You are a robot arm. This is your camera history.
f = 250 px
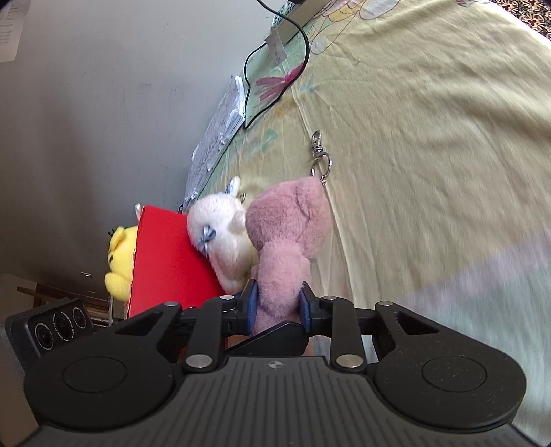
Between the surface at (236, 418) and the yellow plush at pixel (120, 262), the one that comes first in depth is the surface at (236, 418).
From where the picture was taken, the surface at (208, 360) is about 55 millimetres away.
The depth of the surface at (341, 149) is 207 millimetres.
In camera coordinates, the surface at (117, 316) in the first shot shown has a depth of 1214 millimetres.
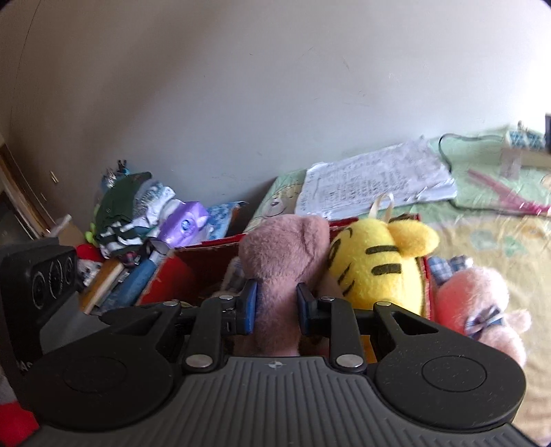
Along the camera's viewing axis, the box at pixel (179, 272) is 330 millimetres out.
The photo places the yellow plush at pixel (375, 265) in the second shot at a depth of 131 millimetres.
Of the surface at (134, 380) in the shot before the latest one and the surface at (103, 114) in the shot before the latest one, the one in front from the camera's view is the surface at (134, 380) in the shot before the latest one.
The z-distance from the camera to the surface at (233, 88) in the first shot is 537 millimetres.
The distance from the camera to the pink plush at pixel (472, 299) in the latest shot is 165 millimetres.
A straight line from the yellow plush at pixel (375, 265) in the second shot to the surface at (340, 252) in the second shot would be 25 millimetres long.
